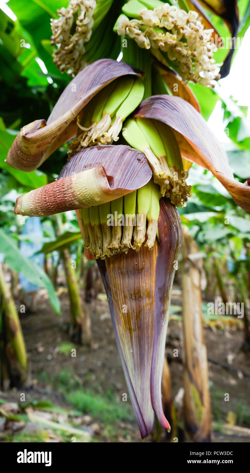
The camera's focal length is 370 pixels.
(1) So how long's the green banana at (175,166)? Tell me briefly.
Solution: Roughly 11.3cm.
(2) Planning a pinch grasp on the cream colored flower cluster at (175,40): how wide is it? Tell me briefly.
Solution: Maybe 7.8cm.
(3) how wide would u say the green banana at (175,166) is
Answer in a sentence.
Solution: I'd estimate 1.8cm.
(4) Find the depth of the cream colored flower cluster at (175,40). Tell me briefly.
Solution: About 49.5cm from the camera.
